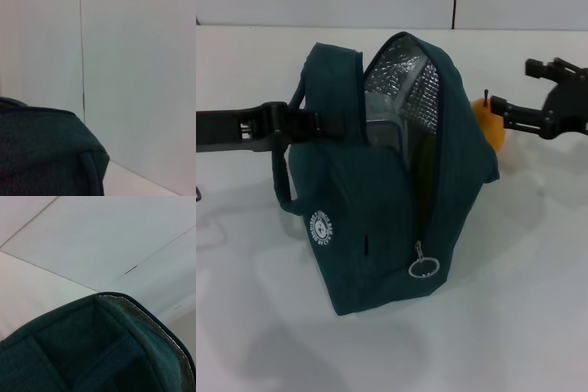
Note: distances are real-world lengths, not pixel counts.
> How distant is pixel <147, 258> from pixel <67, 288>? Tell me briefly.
Around 255 millimetres, point to point.
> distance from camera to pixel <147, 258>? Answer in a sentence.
That's 711 millimetres.
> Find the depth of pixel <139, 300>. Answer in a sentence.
It's about 994 millimetres away.
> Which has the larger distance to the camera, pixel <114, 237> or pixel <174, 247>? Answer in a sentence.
Pixel <174, 247> is the farther one.
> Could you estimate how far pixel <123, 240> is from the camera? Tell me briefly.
Maybe 582 millimetres.
